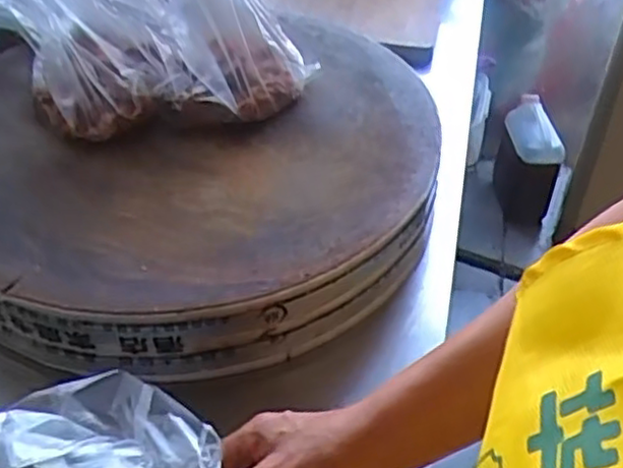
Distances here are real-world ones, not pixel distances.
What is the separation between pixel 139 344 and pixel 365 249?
0.576 feet

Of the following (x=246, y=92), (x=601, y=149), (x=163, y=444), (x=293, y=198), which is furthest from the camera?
(x=601, y=149)

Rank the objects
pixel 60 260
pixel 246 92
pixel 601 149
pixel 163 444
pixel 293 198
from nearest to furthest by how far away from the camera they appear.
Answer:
1. pixel 163 444
2. pixel 60 260
3. pixel 293 198
4. pixel 246 92
5. pixel 601 149

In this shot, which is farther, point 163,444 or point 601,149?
point 601,149

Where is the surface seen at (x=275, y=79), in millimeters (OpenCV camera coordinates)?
(-34, -149, 686)

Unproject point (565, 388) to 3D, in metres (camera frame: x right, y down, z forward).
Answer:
(0.080, 0.048, 0.224)

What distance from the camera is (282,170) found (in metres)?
0.616

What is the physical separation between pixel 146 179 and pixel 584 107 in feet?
6.296

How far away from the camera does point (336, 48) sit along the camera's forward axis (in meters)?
0.774

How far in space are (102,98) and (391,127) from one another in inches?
10.22

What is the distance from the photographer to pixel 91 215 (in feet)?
1.878

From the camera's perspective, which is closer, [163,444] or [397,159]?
[163,444]

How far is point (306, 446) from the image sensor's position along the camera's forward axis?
0.415 m

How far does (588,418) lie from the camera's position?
0.210 metres

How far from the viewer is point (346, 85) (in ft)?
2.365

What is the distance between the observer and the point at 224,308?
505 millimetres

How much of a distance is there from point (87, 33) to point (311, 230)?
263mm

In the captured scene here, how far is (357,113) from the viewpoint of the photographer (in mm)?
687

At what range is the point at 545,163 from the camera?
1.780 meters

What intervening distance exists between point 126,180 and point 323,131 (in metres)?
0.182

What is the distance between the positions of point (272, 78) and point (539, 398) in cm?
51.0

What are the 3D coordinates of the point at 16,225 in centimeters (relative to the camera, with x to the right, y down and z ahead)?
(-21.9, -0.7, 55.2)
